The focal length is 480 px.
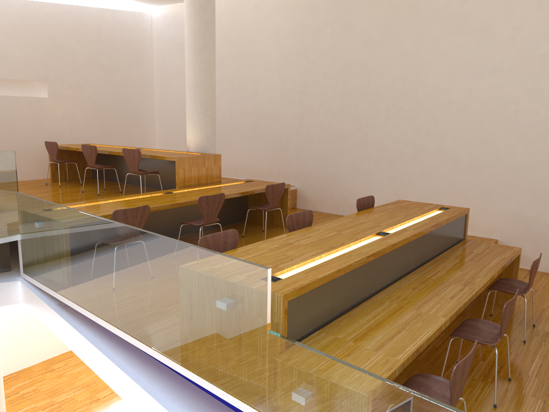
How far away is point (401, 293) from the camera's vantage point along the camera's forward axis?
3.31m

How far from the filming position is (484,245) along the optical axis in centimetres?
463

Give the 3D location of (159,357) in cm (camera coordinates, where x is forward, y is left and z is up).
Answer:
(302, 73, -96)

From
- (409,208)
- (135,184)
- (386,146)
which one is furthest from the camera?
(135,184)

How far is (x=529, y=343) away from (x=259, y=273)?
2.82 m

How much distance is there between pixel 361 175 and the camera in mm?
7137

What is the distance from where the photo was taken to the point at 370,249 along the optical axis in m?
3.26

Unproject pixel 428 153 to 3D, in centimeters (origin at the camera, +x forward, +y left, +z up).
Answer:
(647, -209, 72)

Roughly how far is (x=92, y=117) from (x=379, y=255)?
718 centimetres

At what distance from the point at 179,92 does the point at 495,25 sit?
228 inches

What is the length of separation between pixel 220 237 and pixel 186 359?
85 centimetres

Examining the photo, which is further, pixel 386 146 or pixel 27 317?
pixel 27 317

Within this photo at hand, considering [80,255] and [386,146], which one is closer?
[80,255]

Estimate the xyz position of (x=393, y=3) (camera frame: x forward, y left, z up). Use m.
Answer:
(6.49, -1.63, 2.76)

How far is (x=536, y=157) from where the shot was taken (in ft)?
18.6

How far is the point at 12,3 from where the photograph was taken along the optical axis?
24.6 feet

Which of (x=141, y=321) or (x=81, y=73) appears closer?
(x=141, y=321)

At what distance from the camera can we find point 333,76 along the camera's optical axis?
7.20 metres

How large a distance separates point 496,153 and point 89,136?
6866 millimetres

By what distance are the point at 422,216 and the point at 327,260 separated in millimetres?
1857

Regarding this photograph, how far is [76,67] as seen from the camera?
845 centimetres

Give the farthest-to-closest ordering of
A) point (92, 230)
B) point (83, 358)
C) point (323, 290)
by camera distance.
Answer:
point (83, 358), point (92, 230), point (323, 290)

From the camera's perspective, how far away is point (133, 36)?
30.4ft
